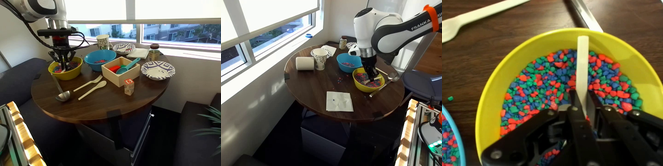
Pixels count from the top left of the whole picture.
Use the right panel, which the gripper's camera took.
Is the spot at column 476, row 144 or the spot at column 505, row 142 the nearer one? -> spot at column 505, row 142
Report the point-to-point distance between the pale utensil at pixel column 582, row 64 and the yellow bowl at pixel column 650, row 92. Use millimetres. Roughly is fine. -> 72
What depth does the camera see the yellow bowl at pixel column 650, row 92 at in millimetres? Roughly is fine. -> 165
Relative to the pale utensil at pixel column 582, row 64, how far back does the spot at column 461, row 70 sit in millimetres? Roughly is fine. -> 40
In this image, which is closer: the spot at column 514, row 13 or the spot at column 568, row 90? -> spot at column 568, row 90
Need depth of the spot at column 636, row 157 from the camera. Use millimetres. Roughly is fine. -> 74
What depth would a depth sensor at the camera report for the spot at column 517, row 30 in millimetres? Roughly is fine. -> 213
